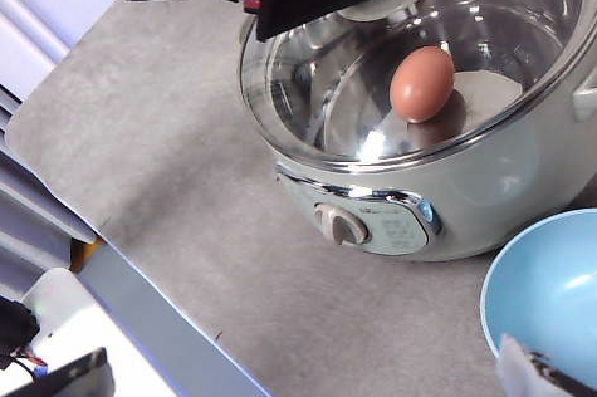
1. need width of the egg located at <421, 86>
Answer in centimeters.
around 4.3 cm
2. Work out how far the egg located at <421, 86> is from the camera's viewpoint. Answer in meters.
around 0.397 m
